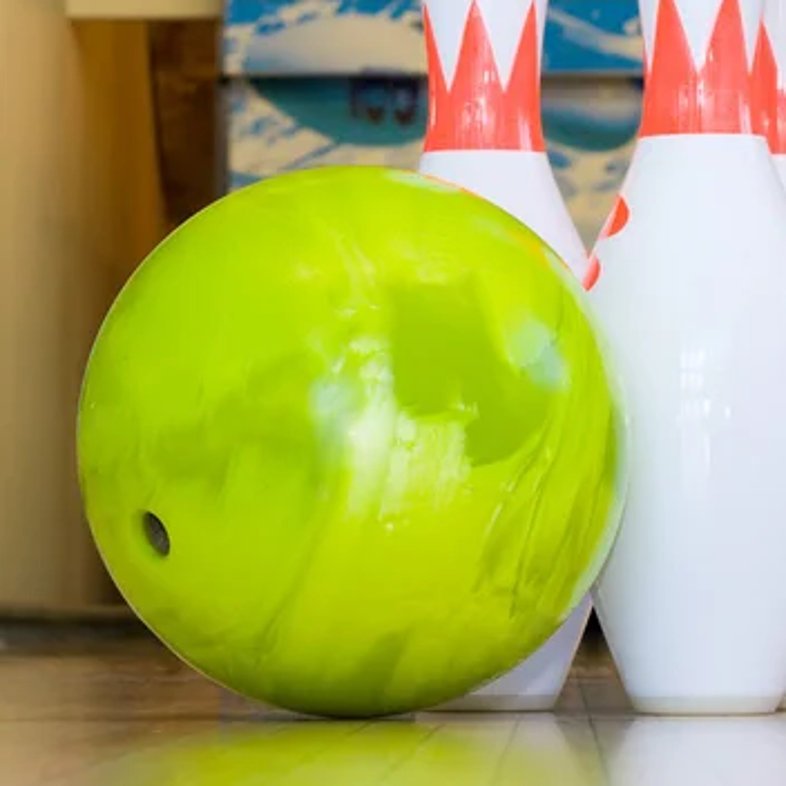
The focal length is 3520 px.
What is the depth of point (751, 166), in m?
1.478
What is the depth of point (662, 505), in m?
1.439
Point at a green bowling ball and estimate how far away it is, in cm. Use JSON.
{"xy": [351, 441], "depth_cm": 136.3}
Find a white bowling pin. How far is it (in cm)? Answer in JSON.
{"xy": [715, 298], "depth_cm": 145.1}
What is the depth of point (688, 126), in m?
1.484
